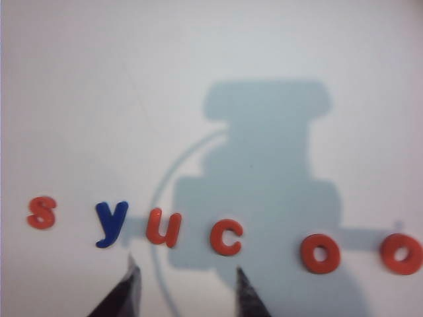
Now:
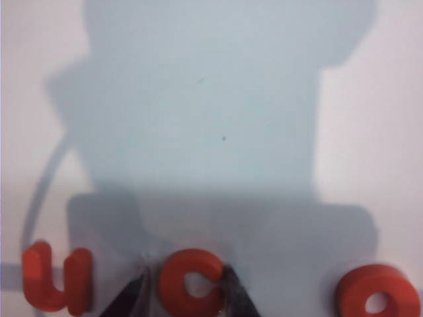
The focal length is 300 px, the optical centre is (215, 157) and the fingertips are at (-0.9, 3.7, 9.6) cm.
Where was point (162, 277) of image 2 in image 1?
[213, 231]
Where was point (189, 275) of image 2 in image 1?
[225, 232]
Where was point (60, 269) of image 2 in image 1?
[164, 224]
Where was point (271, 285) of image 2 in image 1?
[265, 242]
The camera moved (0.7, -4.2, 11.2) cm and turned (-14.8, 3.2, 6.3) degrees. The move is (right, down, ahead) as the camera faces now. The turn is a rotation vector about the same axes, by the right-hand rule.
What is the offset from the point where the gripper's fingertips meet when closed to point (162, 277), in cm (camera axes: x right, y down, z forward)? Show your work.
In image 1: (213, 231)
Lens distortion: small
Without the rotation = (213, 231) rotated by (14.8, -3.2, -6.3) degrees = (200, 153)
Parallax in y = 153 − 277 = -124 px
Pixels from centre = 153 − 157 = -4 px
Depth = (focal length × move down − pixels from centre × move ahead) ÷ parallax = (300 × (-4.2) − (-4) × 11.2) ÷ (-124) = (-1260 − (-44.8)) ÷ (-124) = -1215.2 ÷ (-124) = 9.8 cm
Right of the camera = (x − centre x) × depth ÷ focal length = (162 − 215) × 9.8 ÷ 300 = -1.7 cm
Down from the camera = (y − centre y) × depth ÷ focal length = (277 − 157) × 9.8 ÷ 300 = 3.9 cm
Offset = (right, down, depth) − fingertips = (-1.7, 3.9, 9.8) − (-0.9, 3.7, 9.6) = (-0.8, 0.2, 0.2) cm
Would the fingertips close on that exact spot? yes
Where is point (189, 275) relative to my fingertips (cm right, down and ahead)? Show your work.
In image 1: (225, 232)
Lens distortion: small
Without the rotation = (225, 232) rotated by (14.8, -3.2, -6.3) degrees = (212, 153)
Parallax in y = 153 − 275 = -122 px
Pixels from centre = 153 − 157 = -4 px
Depth = (focal length × move down − pixels from centre × move ahead) ÷ parallax = (300 × (-4.2) − (-4) × 11.2) ÷ (-122) = (-1260 − (-44.8)) ÷ (-122) = -1215.2 ÷ (-122) = 10.0 cm
Right of the camera = (x − centre x) × depth ÷ focal length = (189 − 215) × 10.0 ÷ 300 = -0.9 cm
Down from the camera = (y − centre y) × depth ÷ focal length = (275 − 157) × 10.0 ÷ 300 = 3.9 cm
Offset = (right, down, depth) − fingertips = (-0.9, 3.9, 10.0) − (-0.9, 3.7, 9.6) = (0.0, 0.2, 0.4) cm
Would the fingertips close on that exact spot? yes
